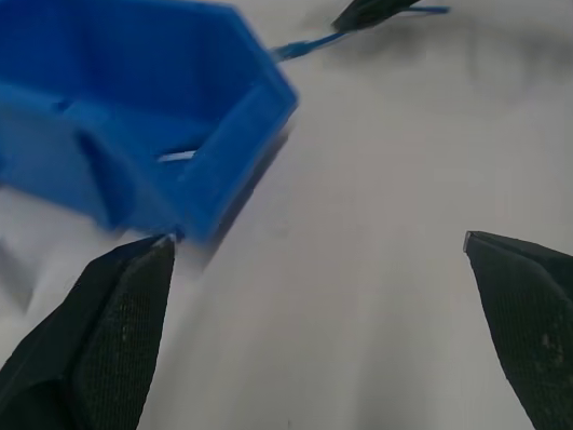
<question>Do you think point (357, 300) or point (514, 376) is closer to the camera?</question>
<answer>point (514, 376)</answer>
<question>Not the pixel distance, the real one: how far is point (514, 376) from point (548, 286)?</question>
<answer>about 2.2 cm</answer>
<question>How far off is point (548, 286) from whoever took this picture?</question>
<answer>about 7.2 cm</answer>
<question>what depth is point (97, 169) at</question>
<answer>about 18.0 cm</answer>
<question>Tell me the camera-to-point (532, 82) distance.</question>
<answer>about 32.9 cm</answer>
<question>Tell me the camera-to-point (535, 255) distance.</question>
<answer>about 7.8 cm</answer>
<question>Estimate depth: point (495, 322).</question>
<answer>about 9.0 cm</answer>
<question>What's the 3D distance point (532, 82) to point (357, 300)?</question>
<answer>about 25.5 cm</answer>
